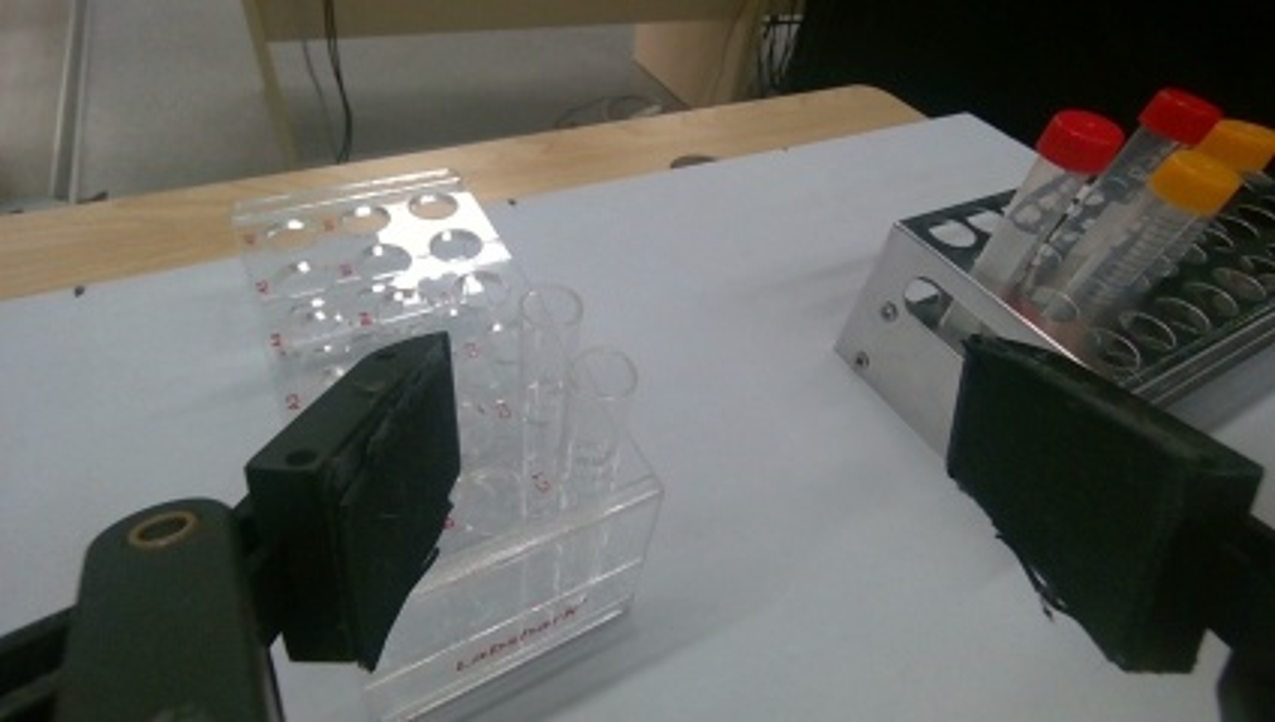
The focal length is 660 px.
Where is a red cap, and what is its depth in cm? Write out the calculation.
Position in the image: (1081, 139)
Endpoints: (1051, 124), (1108, 158)
Size in the image = √((1108 - 1051)² + (158 - 124)²) = 66 px
Physical size ≈ 2.0 cm
Distance from the camera = focal length × physical size / size in the image = 660 × 2.0 / 66 = 20.0 cm
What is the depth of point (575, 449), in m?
0.167
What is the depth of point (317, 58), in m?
1.932
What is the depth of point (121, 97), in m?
1.694
